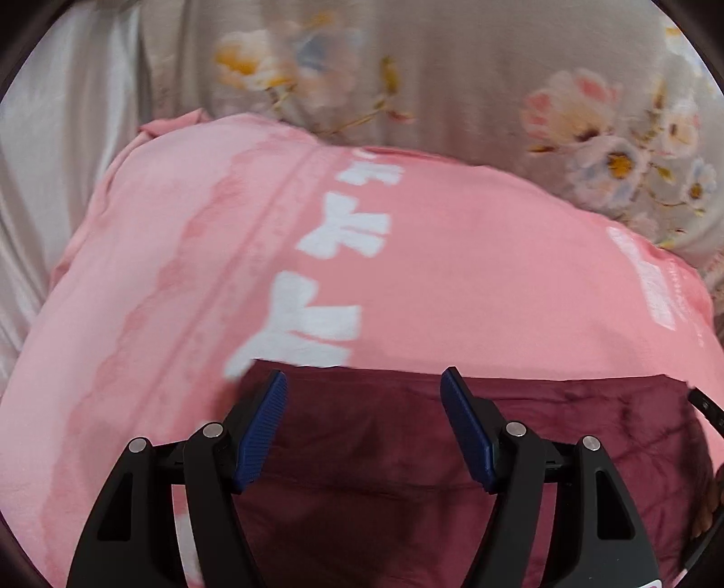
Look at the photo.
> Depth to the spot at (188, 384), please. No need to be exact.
approximately 7 inches
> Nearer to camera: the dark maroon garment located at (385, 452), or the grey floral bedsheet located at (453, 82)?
the dark maroon garment
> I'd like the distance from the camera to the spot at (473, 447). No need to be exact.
approximately 3 inches
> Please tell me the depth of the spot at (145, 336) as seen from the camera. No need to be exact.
approximately 8 inches
